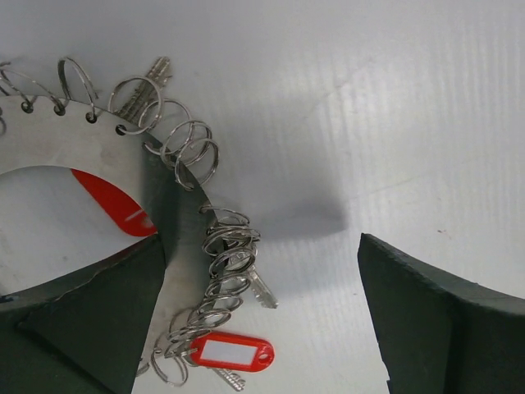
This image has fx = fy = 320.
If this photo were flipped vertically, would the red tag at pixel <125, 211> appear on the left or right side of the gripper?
left

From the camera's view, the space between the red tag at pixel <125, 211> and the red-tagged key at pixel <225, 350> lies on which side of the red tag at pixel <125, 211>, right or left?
right

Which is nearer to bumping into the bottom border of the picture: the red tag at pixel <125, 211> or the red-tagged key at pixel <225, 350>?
the red-tagged key

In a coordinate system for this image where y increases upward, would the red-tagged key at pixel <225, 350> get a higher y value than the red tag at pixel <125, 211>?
no

